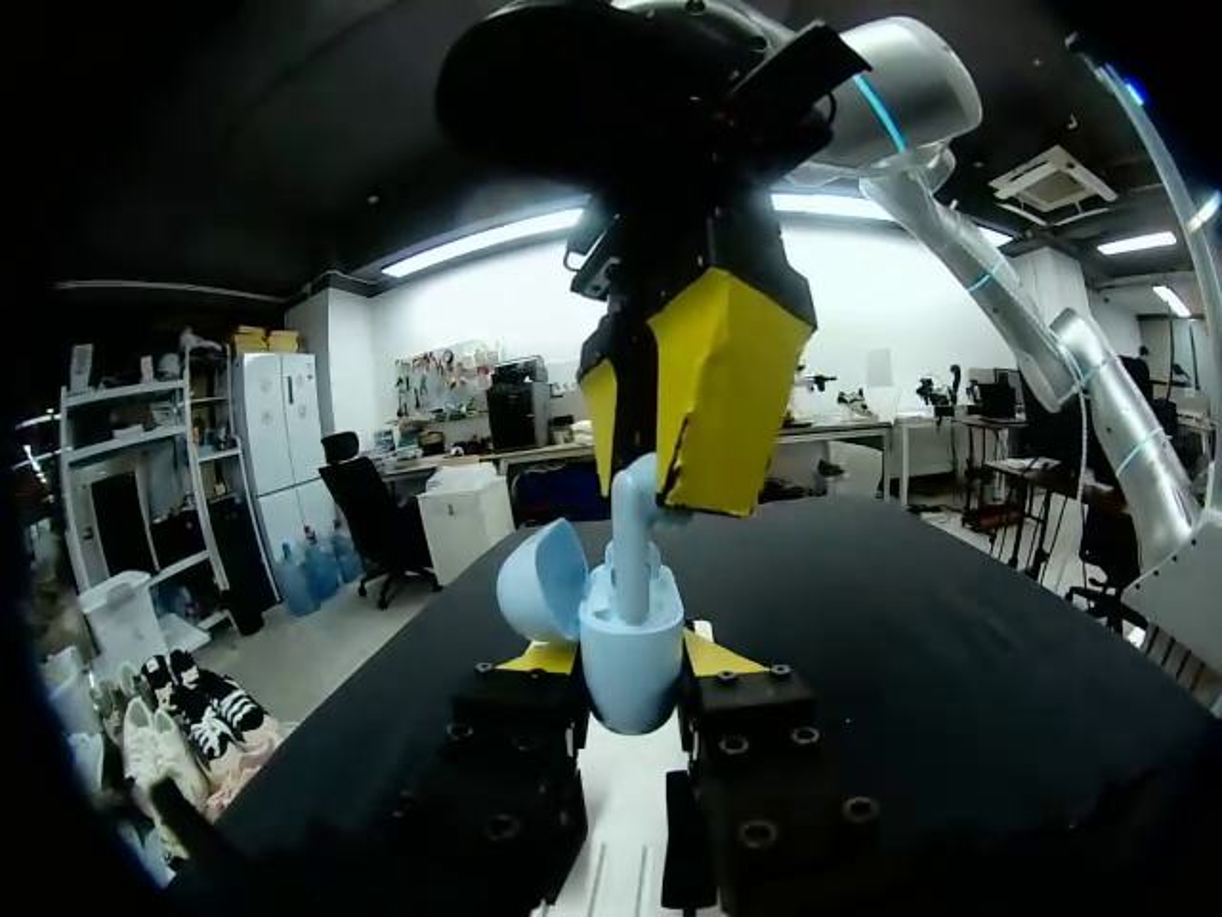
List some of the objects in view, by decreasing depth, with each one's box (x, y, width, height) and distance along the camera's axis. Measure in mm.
1. blue water bottle: [330, 518, 33, 65]; 2411 mm
2. black office chair: [319, 457, 122, 152]; 2148 mm
3. white storage bin: [418, 476, 96, 109]; 2130 mm
4. blue water bottle: [304, 525, 38, 79]; 2117 mm

